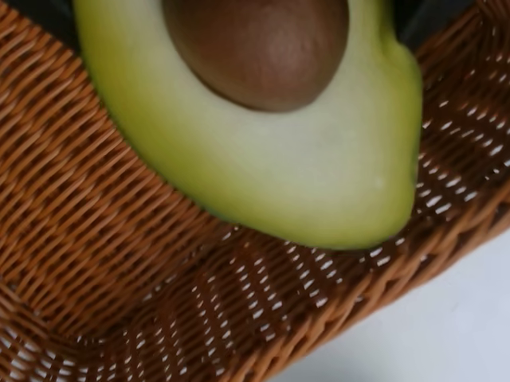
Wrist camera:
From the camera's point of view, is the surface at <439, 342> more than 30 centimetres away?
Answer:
No.
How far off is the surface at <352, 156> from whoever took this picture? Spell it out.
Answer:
Ten centimetres.
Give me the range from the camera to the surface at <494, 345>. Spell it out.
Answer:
Twenty-three centimetres.
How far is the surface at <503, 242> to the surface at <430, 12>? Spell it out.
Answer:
Sixteen centimetres.
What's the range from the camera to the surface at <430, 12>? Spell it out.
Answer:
Nine centimetres.
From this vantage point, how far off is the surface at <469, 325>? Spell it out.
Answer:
Twenty-three centimetres.
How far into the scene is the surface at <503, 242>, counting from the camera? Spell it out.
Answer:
Twenty-two centimetres.
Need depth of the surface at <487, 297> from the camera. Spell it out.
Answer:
Twenty-two centimetres.
